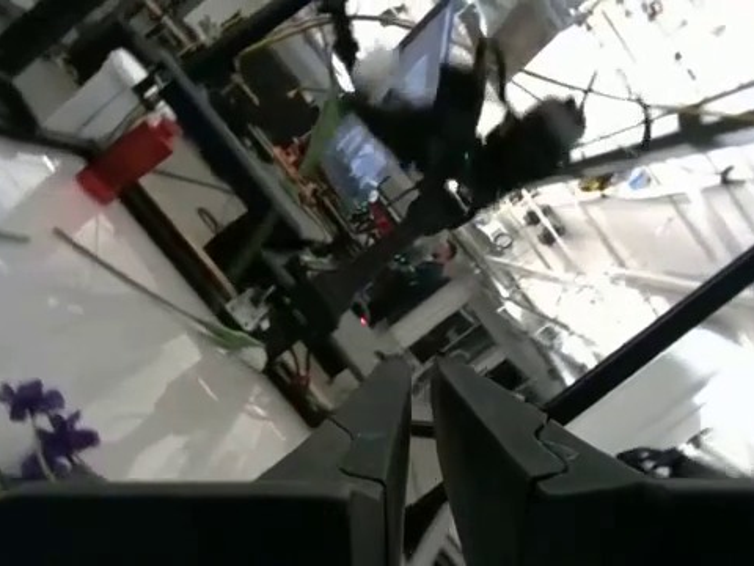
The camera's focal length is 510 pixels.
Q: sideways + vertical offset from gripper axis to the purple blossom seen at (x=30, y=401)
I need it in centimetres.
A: 20.0 centimeters to the left and 9.6 centimeters down
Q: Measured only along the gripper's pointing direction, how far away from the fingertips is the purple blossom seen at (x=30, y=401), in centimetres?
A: around 13.9 centimeters
